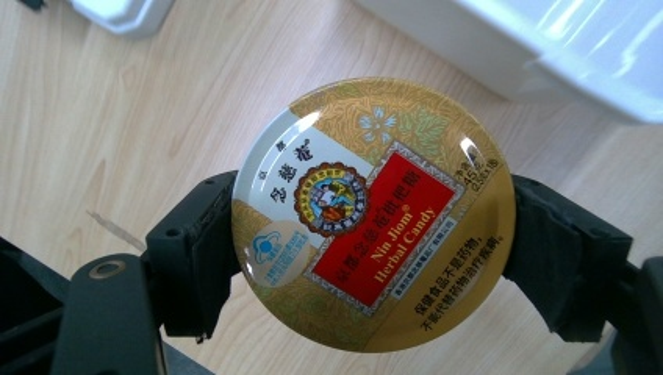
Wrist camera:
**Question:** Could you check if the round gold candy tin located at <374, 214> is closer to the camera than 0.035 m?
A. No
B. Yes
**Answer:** A

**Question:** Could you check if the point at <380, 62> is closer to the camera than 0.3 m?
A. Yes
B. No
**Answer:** A

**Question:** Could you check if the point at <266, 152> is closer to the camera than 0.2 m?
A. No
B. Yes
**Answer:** B

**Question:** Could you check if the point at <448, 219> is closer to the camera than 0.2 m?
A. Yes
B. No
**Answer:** A

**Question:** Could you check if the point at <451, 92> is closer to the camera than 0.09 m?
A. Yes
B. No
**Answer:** B

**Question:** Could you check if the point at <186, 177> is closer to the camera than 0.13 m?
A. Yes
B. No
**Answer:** B

